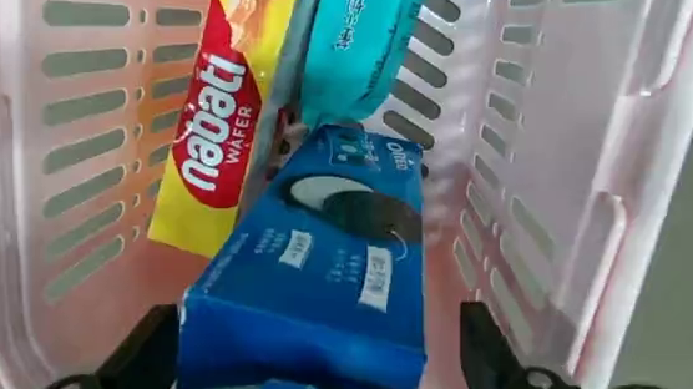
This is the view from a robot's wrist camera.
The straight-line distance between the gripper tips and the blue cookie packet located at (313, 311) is 1.6 inches.
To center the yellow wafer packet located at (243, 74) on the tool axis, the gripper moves 1.2 inches left and 3.0 inches up.
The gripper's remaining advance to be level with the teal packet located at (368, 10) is 2.9 inches.
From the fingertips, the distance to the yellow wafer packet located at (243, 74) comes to 3.5 inches.
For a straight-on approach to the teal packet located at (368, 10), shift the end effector 0.6 inches right and 4.1 inches up.
